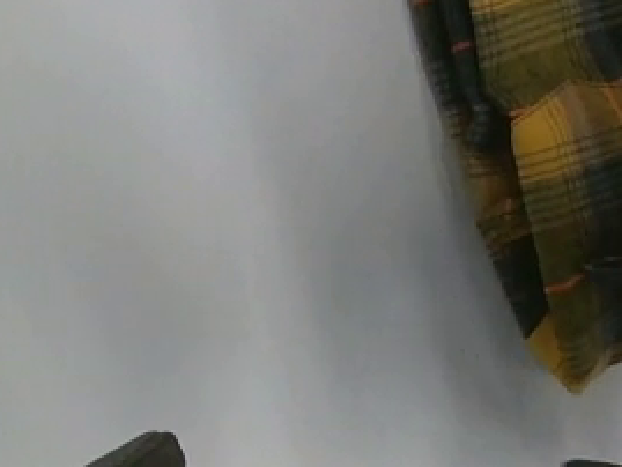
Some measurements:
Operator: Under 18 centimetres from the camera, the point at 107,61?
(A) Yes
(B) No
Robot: B
